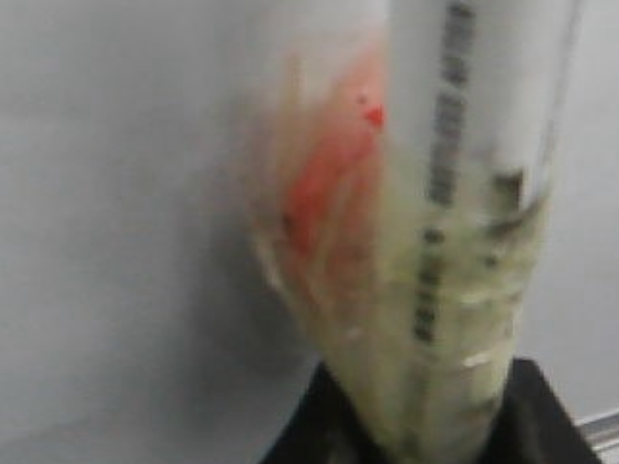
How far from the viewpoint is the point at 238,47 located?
0.104 meters

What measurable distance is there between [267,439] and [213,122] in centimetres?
5.7

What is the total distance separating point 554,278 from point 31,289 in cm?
8.1

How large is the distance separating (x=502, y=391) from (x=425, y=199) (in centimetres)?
2.8

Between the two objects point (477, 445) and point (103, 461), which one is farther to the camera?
point (103, 461)

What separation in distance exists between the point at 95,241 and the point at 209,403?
34 mm

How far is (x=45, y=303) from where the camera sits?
0.385ft

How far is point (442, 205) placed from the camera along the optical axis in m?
0.082

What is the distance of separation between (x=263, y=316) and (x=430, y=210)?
5.3cm

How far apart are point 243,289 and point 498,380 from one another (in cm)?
4.2

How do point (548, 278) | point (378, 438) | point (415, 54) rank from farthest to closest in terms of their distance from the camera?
point (548, 278), point (378, 438), point (415, 54)

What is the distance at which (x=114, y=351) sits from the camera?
127 millimetres

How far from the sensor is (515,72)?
0.241ft

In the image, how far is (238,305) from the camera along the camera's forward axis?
5.08 inches

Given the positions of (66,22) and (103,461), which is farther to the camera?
(103,461)

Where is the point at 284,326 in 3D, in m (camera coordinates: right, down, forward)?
(-0.003, 0.013, 0.133)

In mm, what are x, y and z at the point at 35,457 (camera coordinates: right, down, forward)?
(-35, 29, 134)

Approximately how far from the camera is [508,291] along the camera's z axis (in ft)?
0.291

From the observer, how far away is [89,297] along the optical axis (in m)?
0.120

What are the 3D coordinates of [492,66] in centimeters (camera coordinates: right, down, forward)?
(1.4, -1.3, 7.3)

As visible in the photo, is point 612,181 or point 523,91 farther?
point 612,181

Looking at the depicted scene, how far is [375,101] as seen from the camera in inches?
4.33

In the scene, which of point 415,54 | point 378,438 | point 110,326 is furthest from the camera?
point 110,326
